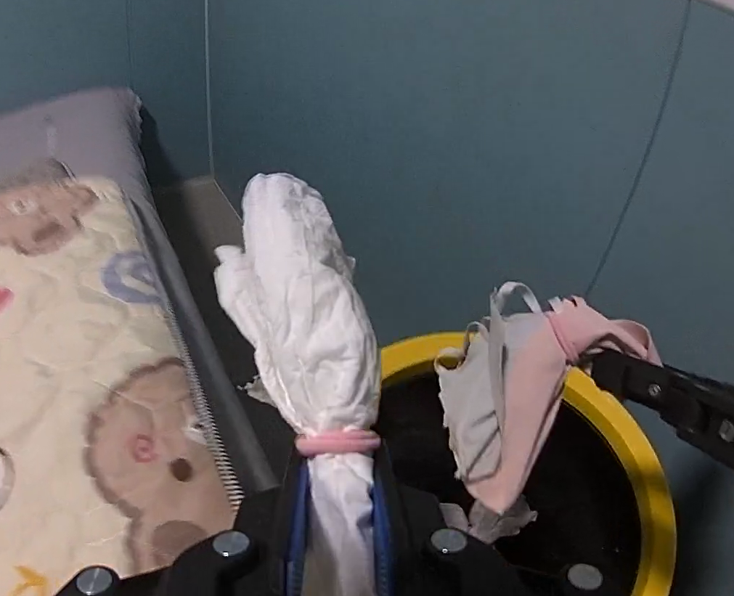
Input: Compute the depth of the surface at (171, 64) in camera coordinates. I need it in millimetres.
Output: Approx. 1300 mm.
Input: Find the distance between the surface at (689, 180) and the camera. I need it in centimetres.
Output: Approx. 28.8 cm.
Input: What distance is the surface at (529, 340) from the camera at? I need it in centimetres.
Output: Approx. 19.0 cm.
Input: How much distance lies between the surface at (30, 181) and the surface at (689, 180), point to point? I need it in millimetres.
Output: Approx. 809 mm.
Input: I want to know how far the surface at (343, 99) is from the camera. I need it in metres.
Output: Approx. 0.712 m.
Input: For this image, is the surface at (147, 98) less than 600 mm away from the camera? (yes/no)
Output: No.
